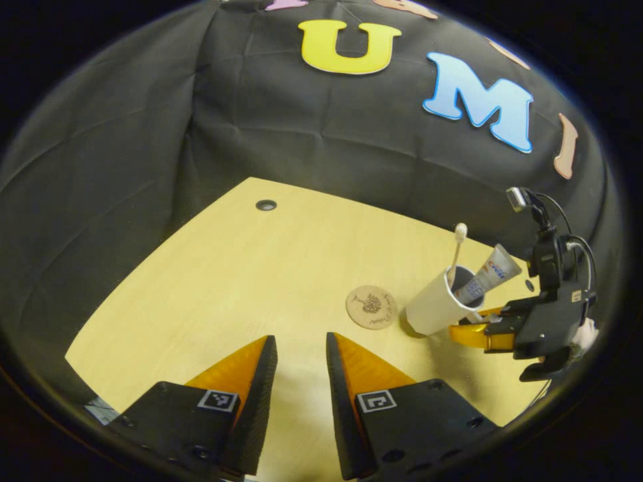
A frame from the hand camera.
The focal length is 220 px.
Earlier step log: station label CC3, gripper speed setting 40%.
Operator: Has pixel (216,300) got more than 19 cm of space between it and the camera? True or false?
Robot: True.
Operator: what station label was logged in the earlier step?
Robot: The logged station label was CC3.
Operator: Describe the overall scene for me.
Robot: A light wooden table stands in front of a black fabric backdrop decorated with colorful letters. On the table are a round coaster and a tilted white cup holding a toothbrush and a tube, with a second robotic gripper at the cup on the right. Two black and orange gripper fingers with square markers reach in from the bottom.
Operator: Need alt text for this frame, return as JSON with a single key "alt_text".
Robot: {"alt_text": "Wrist camera view of a wooden table with a round coaster and a white cup of toiletries being handled by a robotic gripper, against a black backdrop with colorful letters"}
Operator: Which has the larger depth value, the white cup at (434,309) or the point at (244,281)?
Robot: The point at (244,281) is more distant.
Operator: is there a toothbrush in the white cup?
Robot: Yes, there is.
